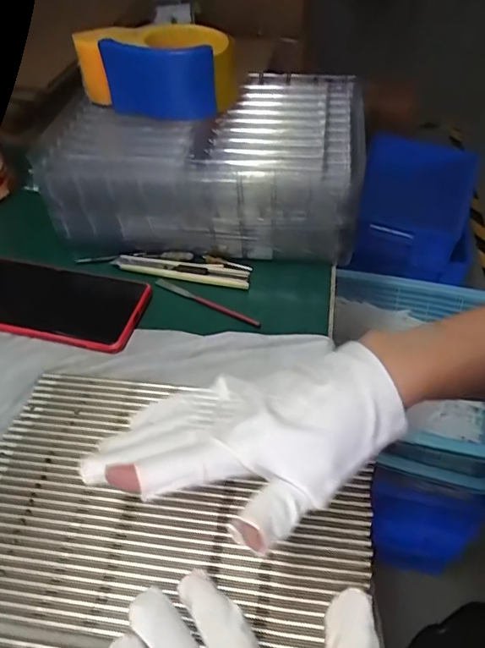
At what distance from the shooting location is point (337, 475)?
258 millimetres

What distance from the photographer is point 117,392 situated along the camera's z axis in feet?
1.257

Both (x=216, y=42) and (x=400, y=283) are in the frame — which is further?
(x=400, y=283)

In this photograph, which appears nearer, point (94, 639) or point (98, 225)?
point (94, 639)

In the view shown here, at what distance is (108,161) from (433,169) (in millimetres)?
1100

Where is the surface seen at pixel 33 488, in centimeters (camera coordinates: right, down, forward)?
(-13.7, 10.8, 33.7)

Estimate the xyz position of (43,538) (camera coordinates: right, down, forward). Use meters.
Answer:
(-0.122, 0.132, 0.316)

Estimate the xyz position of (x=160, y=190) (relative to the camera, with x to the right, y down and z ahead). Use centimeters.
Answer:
(-6.9, -11.2, 43.1)

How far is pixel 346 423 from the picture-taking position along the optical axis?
0.263 meters

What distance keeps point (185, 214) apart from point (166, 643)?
1.061ft

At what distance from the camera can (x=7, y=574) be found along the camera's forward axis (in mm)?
303

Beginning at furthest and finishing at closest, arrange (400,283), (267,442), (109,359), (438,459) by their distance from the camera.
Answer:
(400,283), (438,459), (109,359), (267,442)

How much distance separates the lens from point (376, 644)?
23.9 centimetres

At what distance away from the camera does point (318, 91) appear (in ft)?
1.639

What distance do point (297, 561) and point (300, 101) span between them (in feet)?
1.333

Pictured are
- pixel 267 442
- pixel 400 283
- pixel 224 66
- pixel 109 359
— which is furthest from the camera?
pixel 400 283

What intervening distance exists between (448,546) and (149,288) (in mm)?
730

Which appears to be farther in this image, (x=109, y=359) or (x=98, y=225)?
(x=98, y=225)

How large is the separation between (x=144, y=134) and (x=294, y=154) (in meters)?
0.136

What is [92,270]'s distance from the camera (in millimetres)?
475

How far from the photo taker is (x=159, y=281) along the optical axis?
0.465 metres

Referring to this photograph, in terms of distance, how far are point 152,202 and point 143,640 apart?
31.9cm

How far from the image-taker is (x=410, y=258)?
1.267 meters
